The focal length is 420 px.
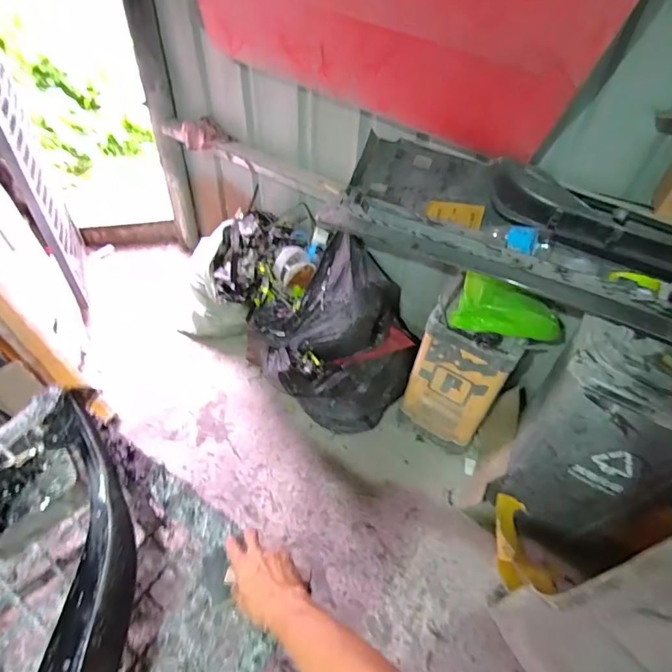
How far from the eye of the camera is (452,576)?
140.7 centimetres

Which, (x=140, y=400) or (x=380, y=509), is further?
(x=140, y=400)

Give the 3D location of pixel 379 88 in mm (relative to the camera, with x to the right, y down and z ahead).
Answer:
(131, -740, 1245)

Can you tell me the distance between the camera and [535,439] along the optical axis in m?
1.23

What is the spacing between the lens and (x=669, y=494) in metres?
1.15

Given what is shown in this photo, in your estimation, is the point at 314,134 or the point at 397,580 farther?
the point at 314,134

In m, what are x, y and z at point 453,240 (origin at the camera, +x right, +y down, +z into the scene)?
(0.293, -0.238, 1.035)

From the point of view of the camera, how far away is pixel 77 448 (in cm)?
66.1

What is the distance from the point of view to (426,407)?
1647mm

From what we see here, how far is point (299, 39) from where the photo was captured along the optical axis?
1.39m

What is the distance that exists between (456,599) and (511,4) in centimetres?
167.3

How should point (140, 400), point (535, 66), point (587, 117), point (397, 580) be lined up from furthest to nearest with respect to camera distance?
point (140, 400) > point (397, 580) > point (587, 117) > point (535, 66)

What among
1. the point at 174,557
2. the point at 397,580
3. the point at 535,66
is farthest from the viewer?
the point at 397,580

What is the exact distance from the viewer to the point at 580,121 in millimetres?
1144

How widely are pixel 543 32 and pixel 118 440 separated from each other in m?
1.24

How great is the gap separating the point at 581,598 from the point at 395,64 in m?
1.54

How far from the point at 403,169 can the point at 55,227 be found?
182.0 cm

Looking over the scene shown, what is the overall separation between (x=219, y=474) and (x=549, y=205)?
142.3cm

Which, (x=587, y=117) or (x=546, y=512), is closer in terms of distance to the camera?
(x=587, y=117)

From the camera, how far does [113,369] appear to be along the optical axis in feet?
6.16

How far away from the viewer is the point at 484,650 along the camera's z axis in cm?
129.8

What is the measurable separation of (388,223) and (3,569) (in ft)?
3.37

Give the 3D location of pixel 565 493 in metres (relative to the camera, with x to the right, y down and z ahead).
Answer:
(0.709, 0.488, 1.288)
